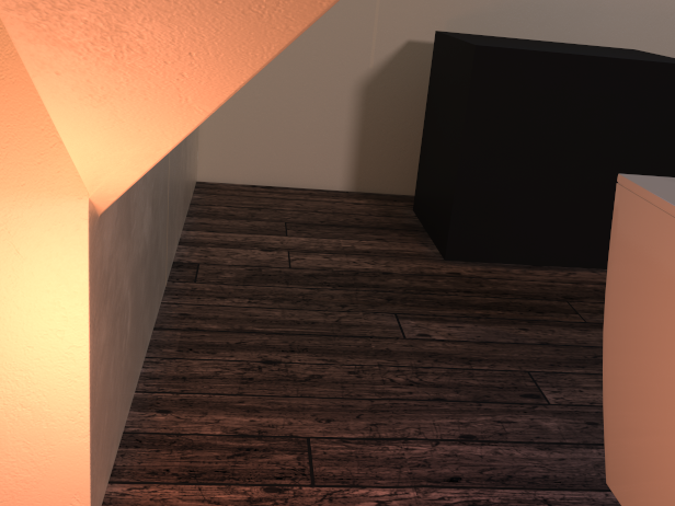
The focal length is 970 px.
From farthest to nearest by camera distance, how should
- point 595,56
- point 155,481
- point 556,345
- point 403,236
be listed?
point 403,236 > point 595,56 > point 556,345 > point 155,481

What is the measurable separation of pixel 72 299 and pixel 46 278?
5 centimetres

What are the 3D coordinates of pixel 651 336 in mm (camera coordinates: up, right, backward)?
(-137, 515, -1560)

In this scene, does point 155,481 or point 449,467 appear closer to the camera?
point 155,481

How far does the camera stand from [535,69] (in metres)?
3.35

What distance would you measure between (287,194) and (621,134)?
158cm

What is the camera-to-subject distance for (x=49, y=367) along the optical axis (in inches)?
60.6

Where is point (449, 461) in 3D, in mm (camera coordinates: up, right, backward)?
(-442, 238, -2027)

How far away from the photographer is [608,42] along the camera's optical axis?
14.6ft

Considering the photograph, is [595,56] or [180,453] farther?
[595,56]

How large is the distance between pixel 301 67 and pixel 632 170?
63.5 inches

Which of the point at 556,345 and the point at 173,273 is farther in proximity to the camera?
the point at 173,273

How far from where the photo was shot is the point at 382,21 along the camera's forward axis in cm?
436

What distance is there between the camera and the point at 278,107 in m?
4.44

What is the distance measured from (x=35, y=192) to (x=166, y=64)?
545 millimetres

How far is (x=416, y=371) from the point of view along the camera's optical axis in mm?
2491

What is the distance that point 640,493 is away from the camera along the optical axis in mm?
1614

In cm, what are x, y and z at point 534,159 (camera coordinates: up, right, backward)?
(33, 70, -344)

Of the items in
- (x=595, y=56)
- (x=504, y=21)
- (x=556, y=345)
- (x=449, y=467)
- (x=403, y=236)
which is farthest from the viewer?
(x=504, y=21)

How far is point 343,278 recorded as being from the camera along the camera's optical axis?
10.6 ft

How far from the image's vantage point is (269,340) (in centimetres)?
263

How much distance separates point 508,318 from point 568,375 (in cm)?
45

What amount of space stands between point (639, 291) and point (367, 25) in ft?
9.73
